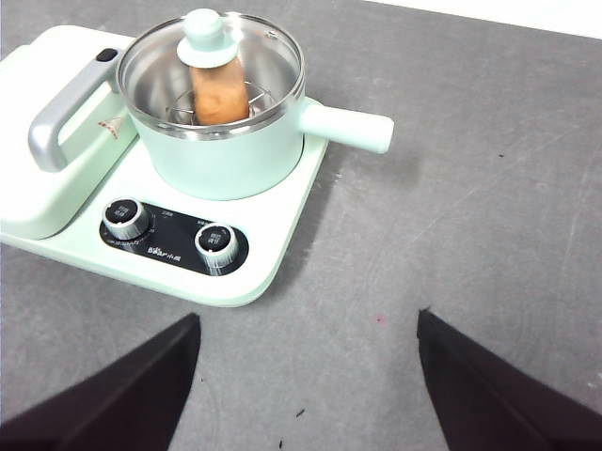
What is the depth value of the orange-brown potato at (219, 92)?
Roughly 359 millimetres from the viewpoint.

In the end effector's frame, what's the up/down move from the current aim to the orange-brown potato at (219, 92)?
That's 46 millimetres up, gripper frame.

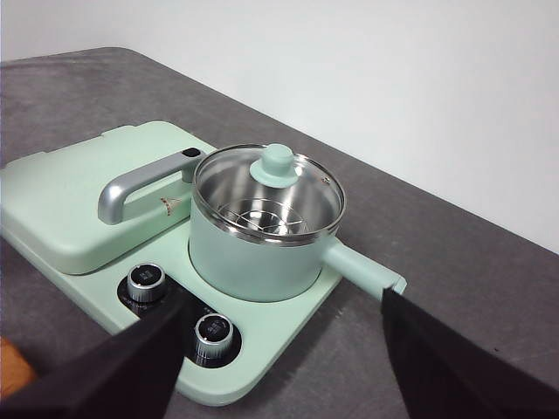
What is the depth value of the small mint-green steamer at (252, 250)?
Roughly 353 millimetres from the viewpoint.

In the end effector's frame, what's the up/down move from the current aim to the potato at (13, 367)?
That's 157 millimetres down, gripper frame.

